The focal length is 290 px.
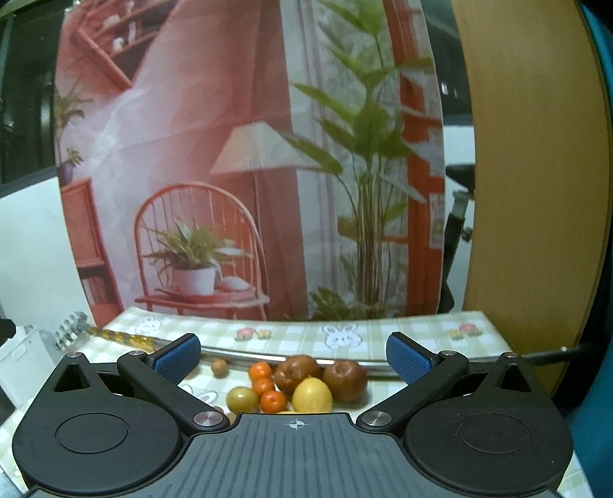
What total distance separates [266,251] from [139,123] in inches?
21.31

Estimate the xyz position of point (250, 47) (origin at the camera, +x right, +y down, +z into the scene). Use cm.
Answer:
(-11.3, -57.0, 57.4)

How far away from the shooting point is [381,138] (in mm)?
637

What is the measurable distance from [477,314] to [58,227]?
5.575 feet

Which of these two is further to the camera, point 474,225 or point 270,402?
point 474,225

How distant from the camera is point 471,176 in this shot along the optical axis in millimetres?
769

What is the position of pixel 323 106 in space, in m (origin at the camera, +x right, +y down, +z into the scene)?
(0.070, -0.398, 0.622)

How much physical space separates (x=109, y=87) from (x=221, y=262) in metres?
0.69

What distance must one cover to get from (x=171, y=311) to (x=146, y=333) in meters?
0.28

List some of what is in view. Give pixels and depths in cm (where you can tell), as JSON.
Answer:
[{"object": "green-yellow fruit", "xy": [241, 398], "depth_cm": 37.1}, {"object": "checked tablecloth", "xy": [383, 333]}, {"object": "yellow lemon", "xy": [311, 395], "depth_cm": 35.1}, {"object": "wooden panel", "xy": [533, 192], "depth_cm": 37.9}]

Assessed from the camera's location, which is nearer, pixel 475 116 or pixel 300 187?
pixel 475 116

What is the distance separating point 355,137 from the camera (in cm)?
64.4

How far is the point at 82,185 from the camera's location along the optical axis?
0.75 meters

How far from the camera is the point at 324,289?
2.641ft

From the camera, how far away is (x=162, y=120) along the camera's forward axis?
0.66 metres

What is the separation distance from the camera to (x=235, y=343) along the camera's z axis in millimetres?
563

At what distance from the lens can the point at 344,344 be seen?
0.53 meters
